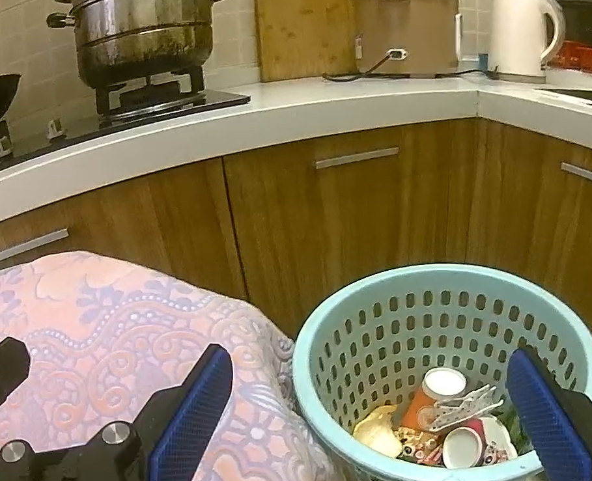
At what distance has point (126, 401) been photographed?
0.230 meters

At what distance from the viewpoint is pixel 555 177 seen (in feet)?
1.697

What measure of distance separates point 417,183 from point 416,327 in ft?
0.991

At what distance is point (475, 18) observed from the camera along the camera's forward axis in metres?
0.982

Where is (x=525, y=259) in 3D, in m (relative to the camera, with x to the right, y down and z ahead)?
(0.399, 0.032, 0.619)

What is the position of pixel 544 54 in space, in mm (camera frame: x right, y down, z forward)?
(578, -466, 759)

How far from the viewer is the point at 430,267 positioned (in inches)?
16.61

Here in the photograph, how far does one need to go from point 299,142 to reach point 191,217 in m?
0.180

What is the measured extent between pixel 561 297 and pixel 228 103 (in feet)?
2.023

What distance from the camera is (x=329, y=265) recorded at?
0.657 meters

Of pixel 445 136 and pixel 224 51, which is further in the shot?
pixel 224 51

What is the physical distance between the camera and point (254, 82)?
1.034m

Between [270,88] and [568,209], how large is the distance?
61.9 centimetres

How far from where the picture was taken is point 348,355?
409mm

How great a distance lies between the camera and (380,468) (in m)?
0.220

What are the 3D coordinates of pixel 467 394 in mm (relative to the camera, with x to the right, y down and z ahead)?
(209, 194, 441)

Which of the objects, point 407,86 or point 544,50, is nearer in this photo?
point 407,86

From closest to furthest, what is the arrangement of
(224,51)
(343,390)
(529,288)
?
1. (529,288)
2. (343,390)
3. (224,51)

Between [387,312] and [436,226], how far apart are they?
0.346 m

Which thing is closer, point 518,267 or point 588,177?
point 588,177

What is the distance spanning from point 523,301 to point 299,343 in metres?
0.233

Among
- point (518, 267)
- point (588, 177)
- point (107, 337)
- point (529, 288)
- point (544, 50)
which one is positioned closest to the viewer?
point (107, 337)

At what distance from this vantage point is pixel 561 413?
0.226 feet
